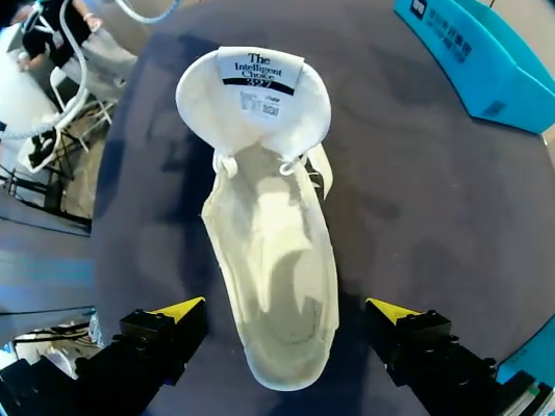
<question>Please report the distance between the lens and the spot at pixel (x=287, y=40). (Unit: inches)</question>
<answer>12.0 in</answer>
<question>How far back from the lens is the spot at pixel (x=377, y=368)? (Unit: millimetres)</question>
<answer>178 mm</answer>
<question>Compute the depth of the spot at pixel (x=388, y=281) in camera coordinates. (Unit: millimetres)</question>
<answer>202 mm</answer>
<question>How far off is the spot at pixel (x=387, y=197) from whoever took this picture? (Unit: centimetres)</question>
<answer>22.2 cm</answer>
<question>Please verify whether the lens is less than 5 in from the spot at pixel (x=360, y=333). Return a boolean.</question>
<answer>false</answer>
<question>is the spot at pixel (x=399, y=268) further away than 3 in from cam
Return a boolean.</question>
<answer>true</answer>
